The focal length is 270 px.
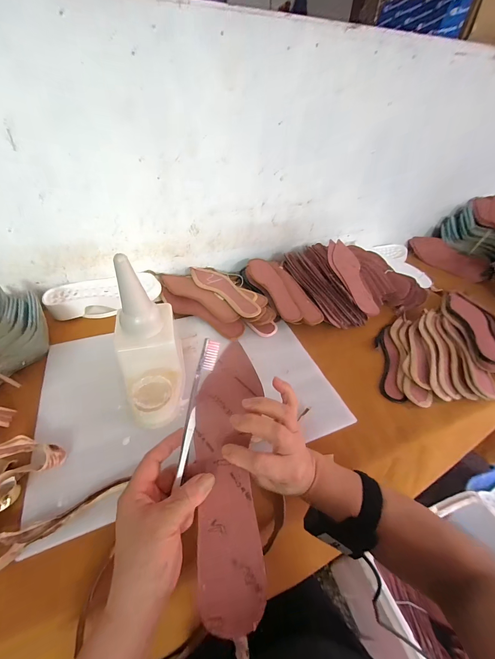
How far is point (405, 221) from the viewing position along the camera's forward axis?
1.01 meters

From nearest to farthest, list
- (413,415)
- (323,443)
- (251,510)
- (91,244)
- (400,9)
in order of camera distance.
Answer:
(251,510), (323,443), (413,415), (91,244), (400,9)

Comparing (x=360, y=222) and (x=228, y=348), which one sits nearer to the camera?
(x=228, y=348)

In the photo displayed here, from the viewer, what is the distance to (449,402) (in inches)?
20.17

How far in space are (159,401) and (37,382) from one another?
0.25m

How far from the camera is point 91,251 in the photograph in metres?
0.62

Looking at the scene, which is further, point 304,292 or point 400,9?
point 400,9

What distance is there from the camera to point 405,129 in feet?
2.59

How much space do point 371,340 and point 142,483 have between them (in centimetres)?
55.6

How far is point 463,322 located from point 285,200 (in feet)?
1.77

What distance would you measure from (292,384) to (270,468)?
0.29 m

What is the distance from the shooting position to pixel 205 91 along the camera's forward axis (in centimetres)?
51.7

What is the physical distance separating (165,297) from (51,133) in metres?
0.36

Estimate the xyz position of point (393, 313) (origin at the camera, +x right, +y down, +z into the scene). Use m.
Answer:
(0.384, -0.043, 0.702)

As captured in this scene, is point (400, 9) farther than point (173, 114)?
Yes

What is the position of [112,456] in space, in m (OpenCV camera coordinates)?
(-0.209, 0.197, 0.414)

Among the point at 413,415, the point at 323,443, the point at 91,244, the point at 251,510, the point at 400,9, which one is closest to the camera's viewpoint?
the point at 251,510

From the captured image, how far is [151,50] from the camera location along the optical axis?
45.4cm

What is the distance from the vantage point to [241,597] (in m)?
0.20

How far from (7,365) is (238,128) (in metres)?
0.66

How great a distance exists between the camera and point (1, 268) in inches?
22.80

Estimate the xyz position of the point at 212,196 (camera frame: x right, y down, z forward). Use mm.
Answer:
(-85, -319, 642)

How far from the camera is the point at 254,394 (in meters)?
0.31
